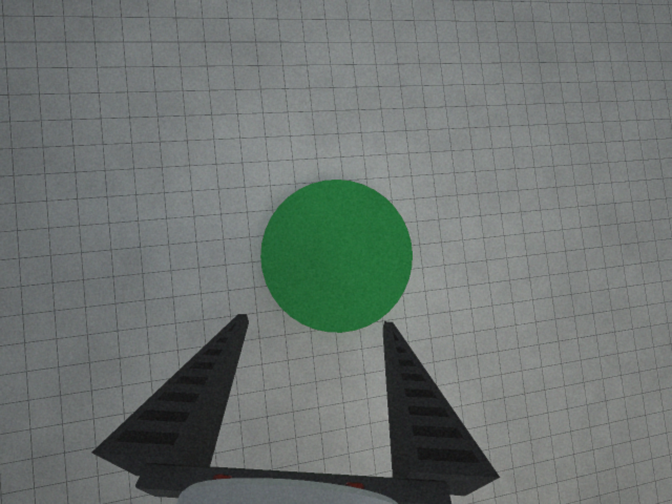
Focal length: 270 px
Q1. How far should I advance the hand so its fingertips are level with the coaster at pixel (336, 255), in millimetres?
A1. 55mm.

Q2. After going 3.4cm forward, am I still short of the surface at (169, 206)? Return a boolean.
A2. true

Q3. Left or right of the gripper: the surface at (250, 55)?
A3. Easy: left.

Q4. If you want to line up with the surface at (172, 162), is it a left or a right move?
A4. Hmm, left.

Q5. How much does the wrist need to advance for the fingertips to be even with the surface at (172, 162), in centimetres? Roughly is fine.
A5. 8cm or so.

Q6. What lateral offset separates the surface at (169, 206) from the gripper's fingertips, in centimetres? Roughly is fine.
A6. Probably 10cm left.

